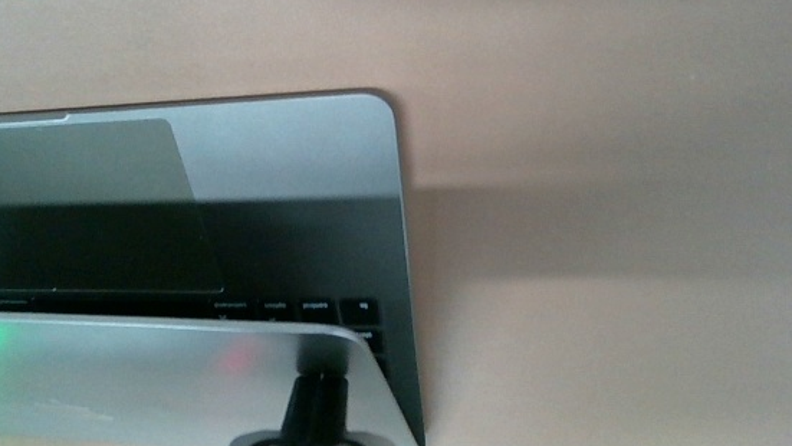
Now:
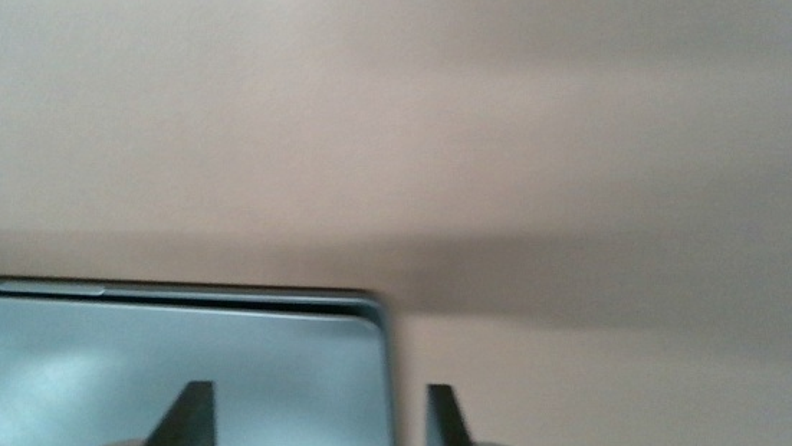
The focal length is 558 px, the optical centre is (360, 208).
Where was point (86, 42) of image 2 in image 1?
out of view
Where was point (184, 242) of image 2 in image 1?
[161, 47]
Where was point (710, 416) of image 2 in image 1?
[768, 215]
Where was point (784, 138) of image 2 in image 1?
out of view
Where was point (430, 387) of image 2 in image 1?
on the gripper
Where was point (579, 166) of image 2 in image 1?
out of view
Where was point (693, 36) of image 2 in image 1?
out of view
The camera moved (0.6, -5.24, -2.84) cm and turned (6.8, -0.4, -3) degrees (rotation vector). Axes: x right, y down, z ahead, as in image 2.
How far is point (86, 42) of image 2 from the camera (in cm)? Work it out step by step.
In image 1: out of view, so can't triangulate
Estimated depth ≈ 20.7 cm
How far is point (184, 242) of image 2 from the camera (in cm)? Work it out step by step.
In image 1: (161, 47)
Lens distortion: small
With the camera's turn undone = (161, 47) rotated by (-6.8, 0.4, 3) degrees = (177, 107)
Shift in y = 107 − 242 = -135 px
Pixels from centre = 107 − 208 = -101 px
Depth = (focal length × move down − pixels from centre × move ahead) ÷ shift = (558 × (-5.24) − (-101) × (-2.84)) ÷ (-135) = (-2923.92 − 286.84) ÷ (-135) = -3210.76 ÷ (-135) = 23.8 cm
